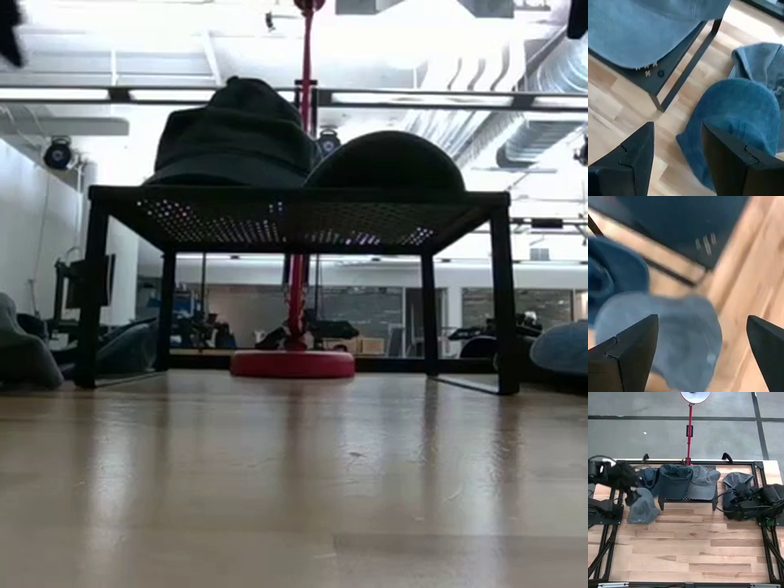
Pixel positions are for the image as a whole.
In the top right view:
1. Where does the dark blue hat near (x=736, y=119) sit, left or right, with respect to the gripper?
right
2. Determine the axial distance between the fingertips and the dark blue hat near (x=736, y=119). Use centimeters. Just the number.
17.1
